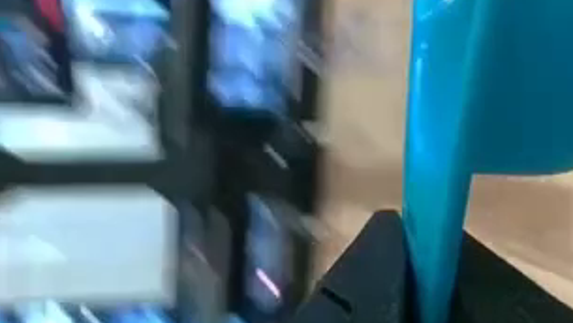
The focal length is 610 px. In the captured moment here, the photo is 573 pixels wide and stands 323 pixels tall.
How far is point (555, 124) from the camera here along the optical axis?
0.08 metres

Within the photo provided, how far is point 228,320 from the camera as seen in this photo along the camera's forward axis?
1.06 metres

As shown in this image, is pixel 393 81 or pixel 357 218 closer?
pixel 393 81

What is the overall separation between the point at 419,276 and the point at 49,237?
322.1 centimetres

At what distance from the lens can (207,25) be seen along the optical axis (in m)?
1.08

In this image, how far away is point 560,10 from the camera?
7.1 centimetres

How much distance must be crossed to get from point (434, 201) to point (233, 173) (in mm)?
639

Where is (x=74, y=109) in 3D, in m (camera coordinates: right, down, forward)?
(-0.487, -0.122, 1.471)

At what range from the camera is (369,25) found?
563 mm

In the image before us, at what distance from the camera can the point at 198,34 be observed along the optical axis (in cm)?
107.4

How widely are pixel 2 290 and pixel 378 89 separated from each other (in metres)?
3.01

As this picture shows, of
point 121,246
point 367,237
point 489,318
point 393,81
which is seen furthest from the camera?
point 121,246

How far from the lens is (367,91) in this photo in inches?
22.22

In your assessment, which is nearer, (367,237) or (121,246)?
(367,237)

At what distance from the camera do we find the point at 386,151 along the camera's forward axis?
517 mm

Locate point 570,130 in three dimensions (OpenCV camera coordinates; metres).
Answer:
(0.039, -0.004, 0.080)

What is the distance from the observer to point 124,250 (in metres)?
3.11

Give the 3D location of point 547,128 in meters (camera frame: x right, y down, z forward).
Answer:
(0.036, -0.004, 0.080)

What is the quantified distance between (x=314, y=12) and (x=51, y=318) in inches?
121.25

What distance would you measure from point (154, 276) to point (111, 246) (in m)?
0.26

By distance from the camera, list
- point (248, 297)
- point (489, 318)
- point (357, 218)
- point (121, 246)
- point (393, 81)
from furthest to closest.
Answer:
point (121, 246) > point (248, 297) > point (357, 218) > point (393, 81) > point (489, 318)

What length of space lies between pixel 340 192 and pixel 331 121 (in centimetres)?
9.1

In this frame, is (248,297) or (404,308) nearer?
(404,308)
